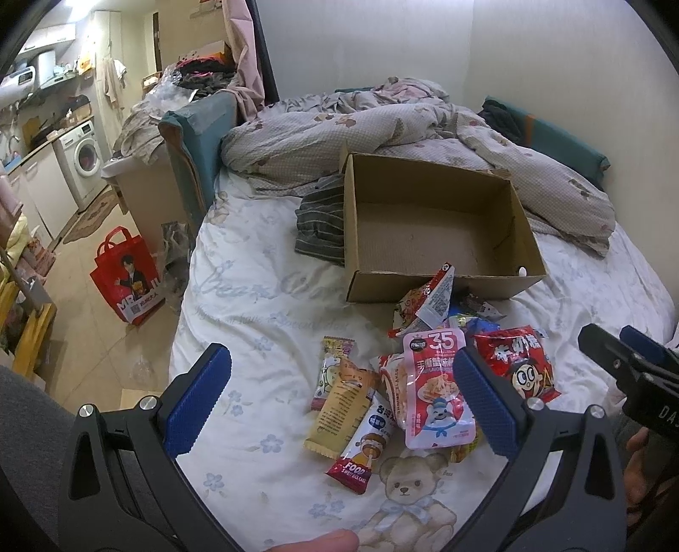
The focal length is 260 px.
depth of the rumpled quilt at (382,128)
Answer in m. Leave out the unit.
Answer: 0.538
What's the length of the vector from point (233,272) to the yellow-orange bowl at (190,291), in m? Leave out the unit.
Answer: yellow-orange bowl not found
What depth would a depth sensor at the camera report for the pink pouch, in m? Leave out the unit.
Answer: 0.194
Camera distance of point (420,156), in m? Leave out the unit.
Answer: 0.599
